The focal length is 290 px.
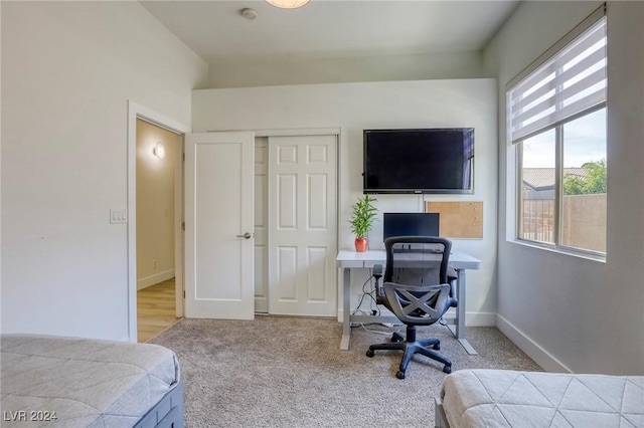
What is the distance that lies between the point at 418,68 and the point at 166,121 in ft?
9.28

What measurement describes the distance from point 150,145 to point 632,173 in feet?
17.0

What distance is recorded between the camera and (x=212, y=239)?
10.6ft

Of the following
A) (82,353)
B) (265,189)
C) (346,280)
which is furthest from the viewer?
(265,189)

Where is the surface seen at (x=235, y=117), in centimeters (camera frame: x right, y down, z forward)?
(-98, -110, 329)

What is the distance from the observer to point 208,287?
3.23 metres

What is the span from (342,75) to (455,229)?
7.20 ft

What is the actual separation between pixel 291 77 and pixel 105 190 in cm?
236

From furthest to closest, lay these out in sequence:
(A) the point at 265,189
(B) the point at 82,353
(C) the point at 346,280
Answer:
(A) the point at 265,189, (C) the point at 346,280, (B) the point at 82,353

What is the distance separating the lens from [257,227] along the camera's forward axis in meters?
3.37

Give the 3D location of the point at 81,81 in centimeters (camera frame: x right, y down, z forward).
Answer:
(-167, -92, 201)

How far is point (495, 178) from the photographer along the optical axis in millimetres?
2982

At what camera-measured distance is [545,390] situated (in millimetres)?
988

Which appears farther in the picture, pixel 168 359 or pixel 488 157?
pixel 488 157

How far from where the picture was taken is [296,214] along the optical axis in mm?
3248

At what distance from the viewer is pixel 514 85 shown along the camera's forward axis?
2652 mm

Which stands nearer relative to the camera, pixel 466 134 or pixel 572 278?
pixel 572 278

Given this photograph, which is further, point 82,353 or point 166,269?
point 166,269

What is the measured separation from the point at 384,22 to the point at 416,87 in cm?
70

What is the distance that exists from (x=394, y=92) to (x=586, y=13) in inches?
61.2

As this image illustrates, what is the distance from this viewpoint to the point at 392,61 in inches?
134

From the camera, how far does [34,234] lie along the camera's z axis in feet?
5.68

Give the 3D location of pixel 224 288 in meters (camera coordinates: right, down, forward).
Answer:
(-1.08, 0.83, 3.22)
